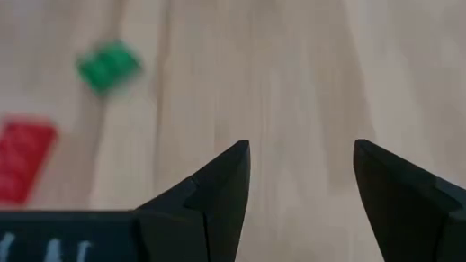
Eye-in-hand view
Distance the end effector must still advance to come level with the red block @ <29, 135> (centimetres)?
9.7 centimetres.
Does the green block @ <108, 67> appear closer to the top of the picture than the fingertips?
Yes.
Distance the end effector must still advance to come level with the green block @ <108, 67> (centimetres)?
14.0 centimetres.
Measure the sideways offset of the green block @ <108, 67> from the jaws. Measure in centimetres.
14.8 centimetres to the left.
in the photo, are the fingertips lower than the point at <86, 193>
No.
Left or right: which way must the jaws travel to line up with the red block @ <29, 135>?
Left.
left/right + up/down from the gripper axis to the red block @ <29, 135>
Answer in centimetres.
19.3 centimetres to the left, then 4.3 centimetres down.
